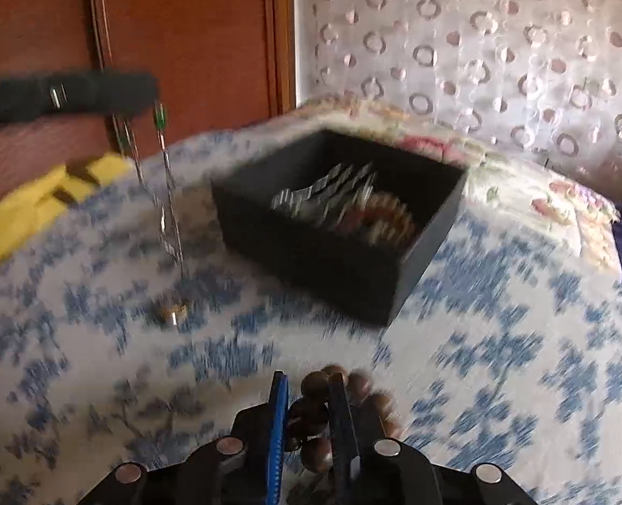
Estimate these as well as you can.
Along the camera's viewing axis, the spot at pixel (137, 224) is 27 centimeters out.
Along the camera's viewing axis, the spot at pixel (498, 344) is 17 centimeters out.
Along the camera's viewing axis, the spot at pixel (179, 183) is 32 centimeters out.
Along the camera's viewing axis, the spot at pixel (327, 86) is 213 centimeters out.
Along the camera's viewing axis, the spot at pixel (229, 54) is 101 centimeters out.
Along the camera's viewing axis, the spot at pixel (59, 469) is 11 centimeters out.
